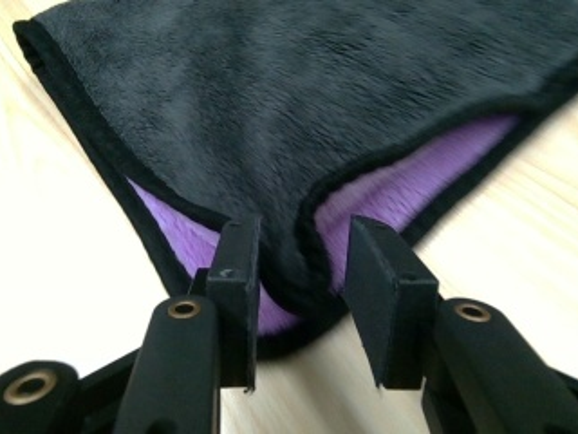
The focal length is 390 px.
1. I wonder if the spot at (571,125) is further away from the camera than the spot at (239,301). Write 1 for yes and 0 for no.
1
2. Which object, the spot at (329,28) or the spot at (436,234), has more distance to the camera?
the spot at (329,28)
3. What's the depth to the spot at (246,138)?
161 mm
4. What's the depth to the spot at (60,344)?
128 mm
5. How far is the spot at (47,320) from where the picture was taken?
132 mm
